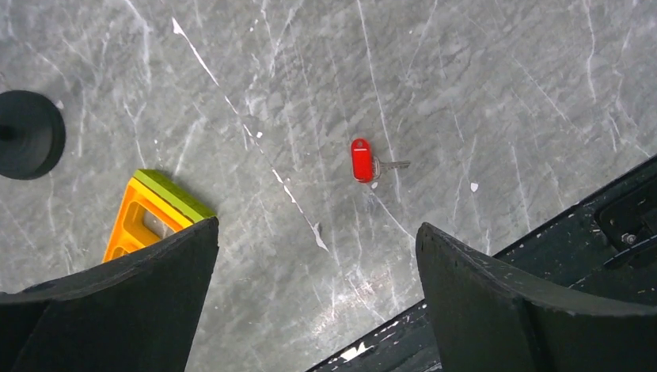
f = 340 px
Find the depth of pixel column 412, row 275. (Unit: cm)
37.6 cm.
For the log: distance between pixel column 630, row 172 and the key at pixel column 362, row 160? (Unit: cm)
28.0 cm.
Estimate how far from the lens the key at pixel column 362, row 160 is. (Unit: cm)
36.7 cm.
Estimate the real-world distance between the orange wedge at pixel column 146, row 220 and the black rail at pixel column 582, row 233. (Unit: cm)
48.6 cm.
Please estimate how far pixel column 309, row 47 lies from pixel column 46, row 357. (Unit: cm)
37.6 cm.
